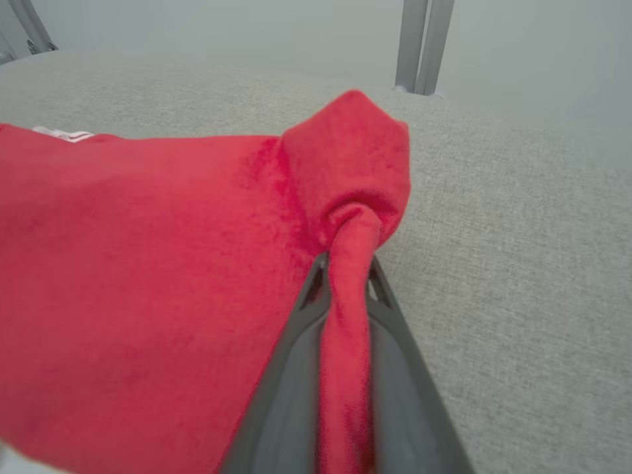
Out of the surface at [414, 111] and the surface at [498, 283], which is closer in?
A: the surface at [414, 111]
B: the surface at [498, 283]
B
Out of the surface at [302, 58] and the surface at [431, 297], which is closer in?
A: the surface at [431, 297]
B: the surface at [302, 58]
A
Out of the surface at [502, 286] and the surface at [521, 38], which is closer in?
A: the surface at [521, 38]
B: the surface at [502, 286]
B
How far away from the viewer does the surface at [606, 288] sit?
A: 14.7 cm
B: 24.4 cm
A
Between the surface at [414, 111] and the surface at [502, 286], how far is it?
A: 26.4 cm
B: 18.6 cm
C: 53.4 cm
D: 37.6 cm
B
